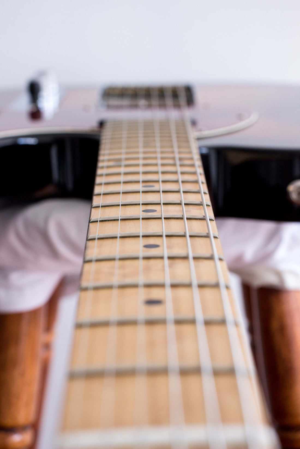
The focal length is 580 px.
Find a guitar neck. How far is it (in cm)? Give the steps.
Location: (158, 307)
Edges: (142, 119), (169, 446)
Size in pixels = √((169 - 142)² + (446 - 119)²) = 328 px
Real size ≈ 16.3 cm
Depth = focal length · real size / size in pixels = 580 · 16.3 / 328 = 28.8 cm
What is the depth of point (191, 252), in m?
0.334
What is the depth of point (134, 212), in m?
0.385
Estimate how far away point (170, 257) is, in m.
0.333
